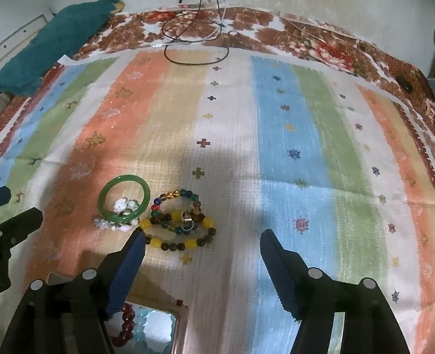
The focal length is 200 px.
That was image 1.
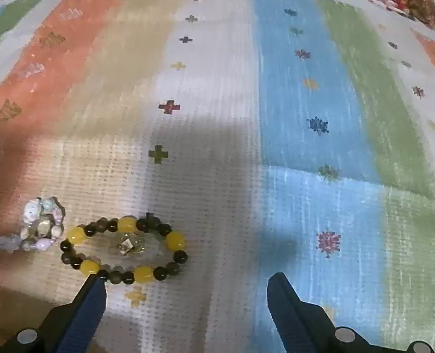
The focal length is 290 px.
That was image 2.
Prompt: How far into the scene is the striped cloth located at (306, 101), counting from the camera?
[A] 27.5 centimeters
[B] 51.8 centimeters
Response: A

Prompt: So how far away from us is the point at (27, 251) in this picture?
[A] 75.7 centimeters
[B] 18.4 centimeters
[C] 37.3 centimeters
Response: B

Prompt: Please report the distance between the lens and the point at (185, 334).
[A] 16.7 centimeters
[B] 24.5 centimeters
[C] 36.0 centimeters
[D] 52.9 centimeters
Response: A

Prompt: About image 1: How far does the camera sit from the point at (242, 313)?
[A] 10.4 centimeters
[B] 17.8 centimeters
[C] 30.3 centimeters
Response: B

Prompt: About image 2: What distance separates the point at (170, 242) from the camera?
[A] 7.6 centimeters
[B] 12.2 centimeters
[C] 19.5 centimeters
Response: C

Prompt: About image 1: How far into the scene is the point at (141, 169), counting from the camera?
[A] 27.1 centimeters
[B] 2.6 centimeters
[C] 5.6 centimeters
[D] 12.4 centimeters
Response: A

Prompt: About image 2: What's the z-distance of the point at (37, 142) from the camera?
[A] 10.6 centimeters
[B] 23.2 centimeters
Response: B

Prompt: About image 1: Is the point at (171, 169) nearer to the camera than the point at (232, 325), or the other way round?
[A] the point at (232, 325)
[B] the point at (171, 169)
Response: A

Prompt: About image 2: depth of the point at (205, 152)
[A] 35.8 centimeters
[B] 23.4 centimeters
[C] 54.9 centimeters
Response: B

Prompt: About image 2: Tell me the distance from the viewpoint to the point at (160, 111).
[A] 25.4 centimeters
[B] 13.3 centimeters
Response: A

